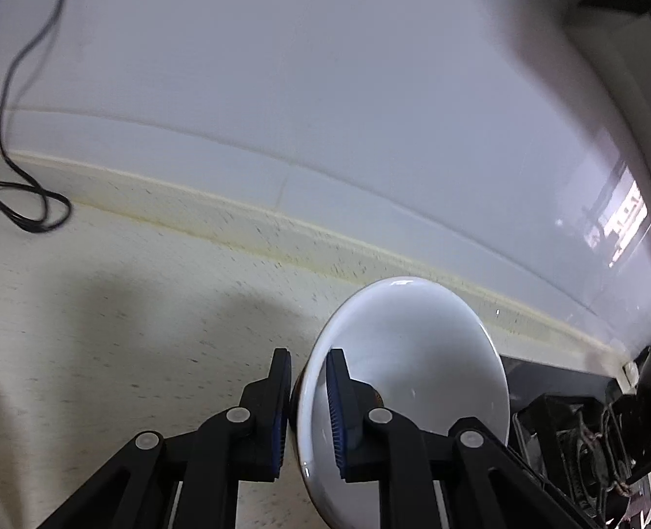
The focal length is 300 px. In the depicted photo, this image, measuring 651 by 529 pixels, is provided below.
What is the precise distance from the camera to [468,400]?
0.410 ft

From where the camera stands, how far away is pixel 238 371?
0.188 m

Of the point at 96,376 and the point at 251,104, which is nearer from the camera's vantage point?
the point at 96,376

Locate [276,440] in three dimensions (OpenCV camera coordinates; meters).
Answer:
(-0.012, 0.047, 0.070)

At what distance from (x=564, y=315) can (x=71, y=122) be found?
707 millimetres

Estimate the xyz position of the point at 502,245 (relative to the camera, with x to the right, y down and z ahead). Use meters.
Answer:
(0.200, -0.023, 0.296)

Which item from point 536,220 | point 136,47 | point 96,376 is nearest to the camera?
point 96,376

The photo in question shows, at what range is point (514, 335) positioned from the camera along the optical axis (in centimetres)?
37.6

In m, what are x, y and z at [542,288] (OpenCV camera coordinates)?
(0.303, 0.030, 0.338)

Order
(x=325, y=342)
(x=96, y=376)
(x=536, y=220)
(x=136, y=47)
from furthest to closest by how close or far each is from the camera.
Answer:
(x=536, y=220) → (x=136, y=47) → (x=96, y=376) → (x=325, y=342)

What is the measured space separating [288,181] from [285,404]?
0.664 ft

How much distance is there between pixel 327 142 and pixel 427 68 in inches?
4.18

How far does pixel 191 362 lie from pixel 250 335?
52 millimetres

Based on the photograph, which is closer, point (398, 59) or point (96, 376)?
point (96, 376)

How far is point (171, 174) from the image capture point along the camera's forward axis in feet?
0.789

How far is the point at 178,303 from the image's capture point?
20.7 cm

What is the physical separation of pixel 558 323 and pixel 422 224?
0.345 m

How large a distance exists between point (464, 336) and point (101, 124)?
32.6cm

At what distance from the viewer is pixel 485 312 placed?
1.152 ft

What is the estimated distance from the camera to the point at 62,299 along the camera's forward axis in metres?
0.159

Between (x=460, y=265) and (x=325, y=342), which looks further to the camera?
(x=460, y=265)

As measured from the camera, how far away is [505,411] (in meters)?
0.107

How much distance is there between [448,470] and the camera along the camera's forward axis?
2.47 inches
